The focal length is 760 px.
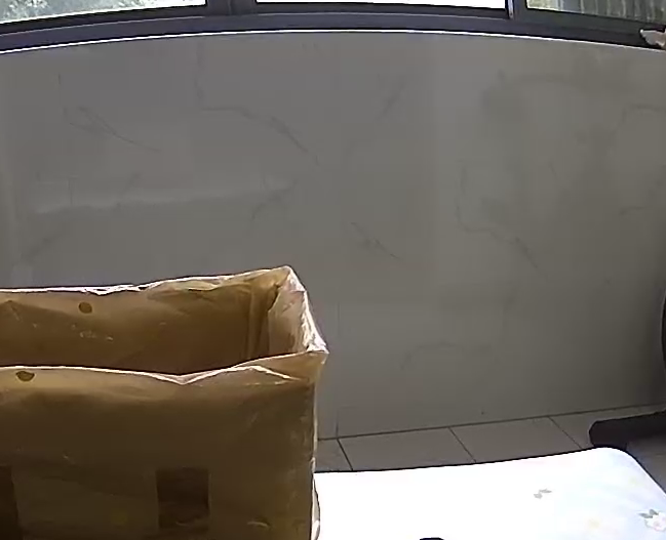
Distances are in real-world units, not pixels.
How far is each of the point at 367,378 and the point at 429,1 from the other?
943mm

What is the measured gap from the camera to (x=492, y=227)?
1.837 metres

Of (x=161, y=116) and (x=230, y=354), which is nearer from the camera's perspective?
(x=230, y=354)

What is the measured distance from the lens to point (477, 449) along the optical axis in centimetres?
182.3

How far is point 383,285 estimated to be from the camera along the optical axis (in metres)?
1.810

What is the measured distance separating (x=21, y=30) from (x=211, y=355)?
1357 millimetres

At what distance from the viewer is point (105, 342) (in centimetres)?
54.9

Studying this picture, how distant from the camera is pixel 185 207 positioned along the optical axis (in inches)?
65.63

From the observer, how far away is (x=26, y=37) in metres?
1.587

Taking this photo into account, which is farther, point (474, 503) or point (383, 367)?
point (383, 367)

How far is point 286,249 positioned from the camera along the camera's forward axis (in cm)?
174.1

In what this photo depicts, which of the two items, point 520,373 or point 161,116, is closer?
point 161,116

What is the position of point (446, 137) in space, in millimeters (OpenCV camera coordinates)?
(271, -307, 1762)

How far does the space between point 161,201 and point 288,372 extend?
4.339 feet

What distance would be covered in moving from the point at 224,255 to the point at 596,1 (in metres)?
1.246

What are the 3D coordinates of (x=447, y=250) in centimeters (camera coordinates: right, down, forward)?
(27.6, -4.9, 182.7)

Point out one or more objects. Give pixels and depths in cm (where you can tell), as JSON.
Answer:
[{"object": "brown cardboard box", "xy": [74, 460], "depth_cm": 38.1}, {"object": "window wall", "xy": [366, 214]}]

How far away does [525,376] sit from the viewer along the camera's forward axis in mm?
1956
